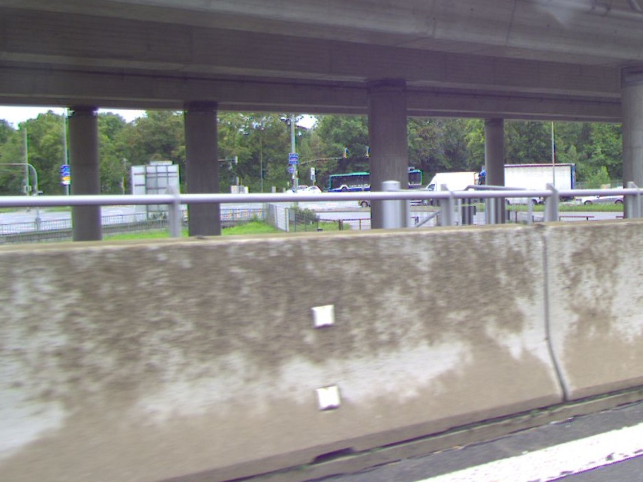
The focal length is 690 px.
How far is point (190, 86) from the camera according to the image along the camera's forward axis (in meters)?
25.6

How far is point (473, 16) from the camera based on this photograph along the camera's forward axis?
40.5 feet

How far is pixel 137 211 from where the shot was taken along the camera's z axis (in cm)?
5943

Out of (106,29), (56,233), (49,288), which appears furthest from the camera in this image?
(49,288)

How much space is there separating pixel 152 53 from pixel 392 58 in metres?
6.94

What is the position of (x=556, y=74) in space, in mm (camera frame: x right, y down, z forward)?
(8278, -5615, 23331)

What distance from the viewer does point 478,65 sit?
2172 centimetres

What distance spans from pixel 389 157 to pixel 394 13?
908cm

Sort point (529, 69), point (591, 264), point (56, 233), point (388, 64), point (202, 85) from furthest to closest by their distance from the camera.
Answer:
point (202, 85)
point (529, 69)
point (388, 64)
point (591, 264)
point (56, 233)

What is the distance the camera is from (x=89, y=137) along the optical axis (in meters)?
31.4

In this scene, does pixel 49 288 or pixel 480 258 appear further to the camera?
pixel 49 288

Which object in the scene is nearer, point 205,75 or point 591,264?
point 591,264

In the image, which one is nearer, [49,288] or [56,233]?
[56,233]

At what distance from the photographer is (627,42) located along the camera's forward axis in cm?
1451

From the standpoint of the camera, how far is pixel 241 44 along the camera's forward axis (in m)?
18.1

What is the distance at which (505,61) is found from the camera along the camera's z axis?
2226 cm

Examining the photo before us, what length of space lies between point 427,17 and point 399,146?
8860 millimetres

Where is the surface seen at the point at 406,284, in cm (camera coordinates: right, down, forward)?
(46, 22, 374)

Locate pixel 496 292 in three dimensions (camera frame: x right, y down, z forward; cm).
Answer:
(103, 29, 403)

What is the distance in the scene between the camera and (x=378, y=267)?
12.0 feet

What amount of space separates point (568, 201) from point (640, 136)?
45.7 metres

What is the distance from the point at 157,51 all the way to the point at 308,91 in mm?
11153

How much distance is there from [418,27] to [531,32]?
2724mm
